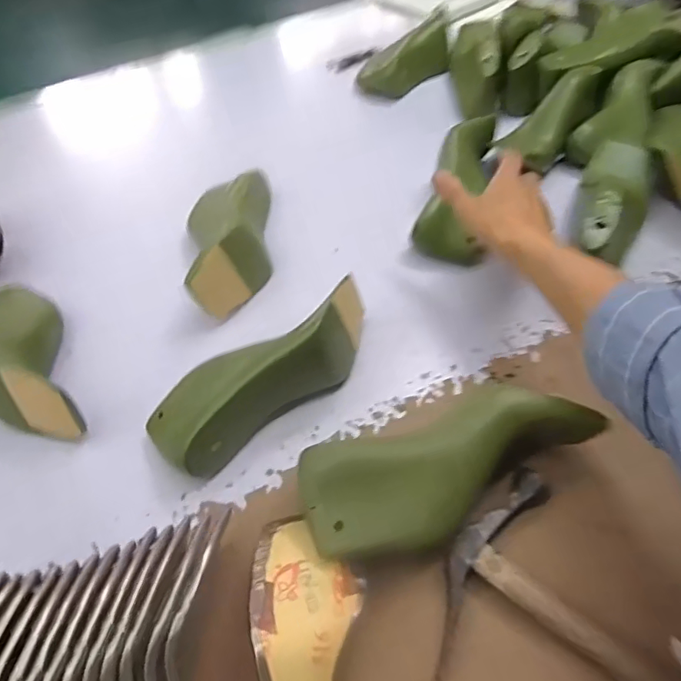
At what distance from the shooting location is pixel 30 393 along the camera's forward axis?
0.440m

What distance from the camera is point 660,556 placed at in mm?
380

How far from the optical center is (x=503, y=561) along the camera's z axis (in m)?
0.370

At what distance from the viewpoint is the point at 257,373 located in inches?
17.01

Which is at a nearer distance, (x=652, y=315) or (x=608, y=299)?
(x=652, y=315)

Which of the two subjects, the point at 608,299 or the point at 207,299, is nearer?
the point at 608,299

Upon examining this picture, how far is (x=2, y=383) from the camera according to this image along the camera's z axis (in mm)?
442

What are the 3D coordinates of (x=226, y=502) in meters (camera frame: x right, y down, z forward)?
(-0.091, 0.130, 0.425)

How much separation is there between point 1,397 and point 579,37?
96.6 centimetres

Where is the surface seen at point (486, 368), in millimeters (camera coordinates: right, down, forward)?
(138, 27, 503)

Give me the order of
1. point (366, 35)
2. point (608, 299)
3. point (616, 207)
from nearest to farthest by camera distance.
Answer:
point (608, 299) → point (616, 207) → point (366, 35)

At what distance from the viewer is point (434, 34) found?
2.790 feet

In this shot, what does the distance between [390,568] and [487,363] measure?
0.226 metres

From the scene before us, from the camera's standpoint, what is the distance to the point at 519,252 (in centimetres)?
44.5

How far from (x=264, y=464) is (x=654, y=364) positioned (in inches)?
11.75

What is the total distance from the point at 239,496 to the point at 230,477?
0.019 m

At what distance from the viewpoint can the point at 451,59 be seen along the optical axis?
880 mm

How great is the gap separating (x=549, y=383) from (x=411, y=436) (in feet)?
0.593

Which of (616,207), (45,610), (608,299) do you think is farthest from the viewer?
(616,207)

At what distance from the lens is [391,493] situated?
0.365 metres

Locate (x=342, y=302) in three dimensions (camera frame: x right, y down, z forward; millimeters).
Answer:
(2, -35, 486)

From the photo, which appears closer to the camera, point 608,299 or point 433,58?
point 608,299

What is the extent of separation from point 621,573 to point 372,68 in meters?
0.786
